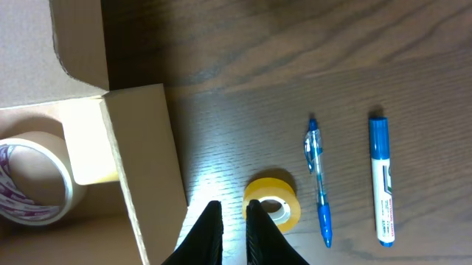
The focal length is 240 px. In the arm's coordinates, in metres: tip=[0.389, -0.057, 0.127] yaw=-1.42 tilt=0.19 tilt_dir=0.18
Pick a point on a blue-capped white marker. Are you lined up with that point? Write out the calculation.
Blue-capped white marker: pixel (377, 122)
Where the gripper would land: (235, 133)
Error right in the image ≈ 0.127 m
Error up in the image ≈ 0.014 m
Image right, in the arm's axes = (cos(yaw), sin(yaw)) = (cos(-1.42), sin(-1.42)) = (0.150, -0.989)
Image up, in the arm's axes = (-sin(yaw), cos(yaw)) = (0.989, 0.150)
Move = error right * image right + error up * image up = 0.127 * (0.150, -0.989) + 0.014 * (0.989, 0.150) = (0.033, -0.124) m
New position = tip + move = (0.389, -0.057) + (0.033, -0.124) = (0.422, -0.181) m
Length of the move = sqrt(0.033^2 + (-0.124)^2) = 0.128 m
Lined up (within 0.02 m)? 0.128 >= 0.02, so no
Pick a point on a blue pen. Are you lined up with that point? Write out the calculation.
Blue pen: pixel (313, 147)
Where the gripper would land: (235, 133)
Error right in the image ≈ 0.073 m
Error up in the image ≈ -0.011 m
Image right, in the arm's axes = (cos(yaw), sin(yaw)) = (cos(-1.42), sin(-1.42)) = (0.150, -0.989)
Image up, in the arm's axes = (-sin(yaw), cos(yaw)) = (0.989, 0.150)
Move = error right * image right + error up * image up = 0.073 * (0.150, -0.989) + (-0.011) * (0.989, 0.150) = (0.000, -0.074) m
New position = tip + move = (0.389, -0.057) + (0.000, -0.074) = (0.389, -0.131) m
Length of the move = sqrt(0.000^2 + (-0.074)^2) = 0.074 m
Lined up (within 0.02 m)? 0.074 >= 0.02, so no
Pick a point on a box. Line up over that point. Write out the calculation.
Box: pixel (57, 101)
Where the gripper would land: (235, 133)
Error right in the image ≈ -0.094 m
Error up in the image ≈ 0.042 m
Image right, in the arm's axes = (cos(yaw), sin(yaw)) = (cos(-1.42), sin(-1.42)) = (0.150, -0.989)
Image up, in the arm's axes = (-sin(yaw), cos(yaw)) = (0.989, 0.150)
Move = error right * image right + error up * image up = -0.094 * (0.150, -0.989) + 0.042 * (0.989, 0.150) = (0.027, 0.099) m
New position = tip + move = (0.389, -0.057) + (0.027, 0.099) = (0.416, 0.042) m
Length of the move = sqrt(0.027^2 + 0.099^2) = 0.103 m
Lined up before moving (within 0.02 m)? 0.103 >= 0.02, so no
